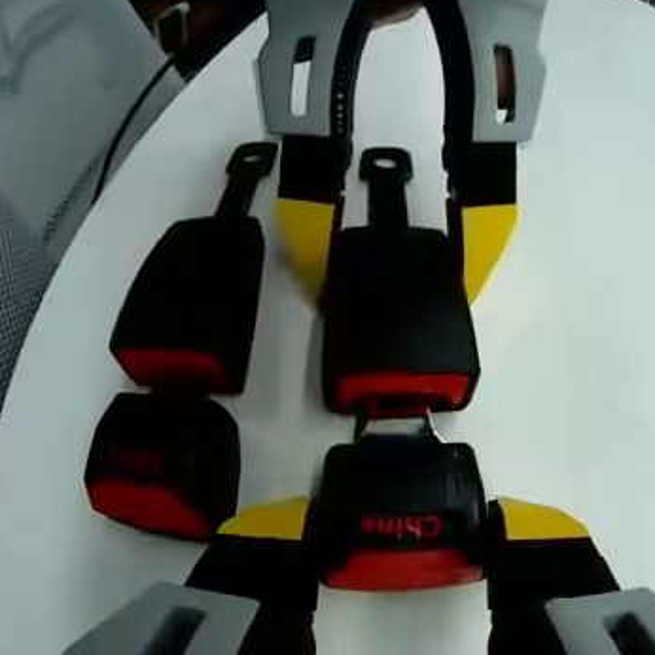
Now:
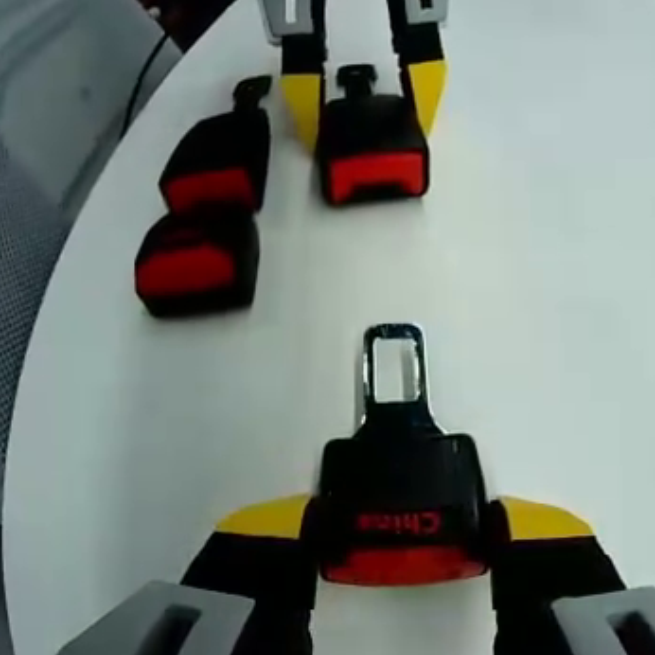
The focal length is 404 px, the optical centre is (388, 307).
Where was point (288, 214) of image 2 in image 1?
[280, 391]
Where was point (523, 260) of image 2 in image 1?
[565, 496]
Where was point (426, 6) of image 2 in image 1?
[505, 114]
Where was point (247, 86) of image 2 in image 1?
[246, 155]
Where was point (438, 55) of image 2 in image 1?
[508, 198]
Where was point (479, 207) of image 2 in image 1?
[526, 414]
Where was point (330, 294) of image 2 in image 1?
hidden
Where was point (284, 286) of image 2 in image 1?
hidden
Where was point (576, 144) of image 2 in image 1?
[646, 303]
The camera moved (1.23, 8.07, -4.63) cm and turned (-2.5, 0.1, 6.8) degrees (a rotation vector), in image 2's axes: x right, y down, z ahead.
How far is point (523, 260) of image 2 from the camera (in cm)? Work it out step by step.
Match in image 1: (565, 496)
Lens distortion: too large to triangulate
Depth ≈ 18.2 cm
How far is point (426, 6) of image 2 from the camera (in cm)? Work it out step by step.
Match in image 1: (505, 114)
Lens distortion: too large to triangulate
Depth ≈ 17.2 cm
